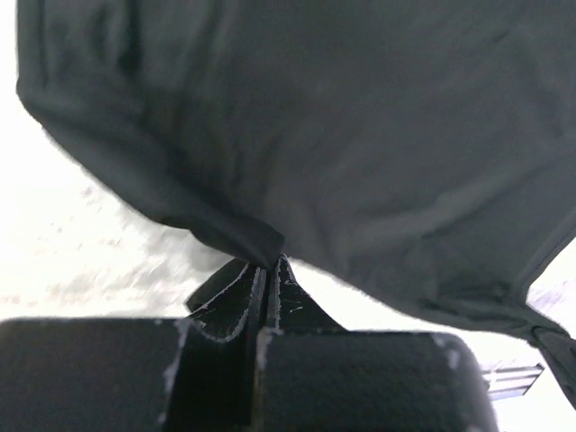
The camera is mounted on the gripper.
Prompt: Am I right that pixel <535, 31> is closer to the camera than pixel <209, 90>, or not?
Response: no

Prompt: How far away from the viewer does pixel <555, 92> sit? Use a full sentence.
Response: From the viewpoint of this photo, pixel <555, 92> is 30.8 cm away.

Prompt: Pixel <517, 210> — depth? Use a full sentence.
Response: The camera sees pixel <517, 210> at a depth of 37.1 cm.

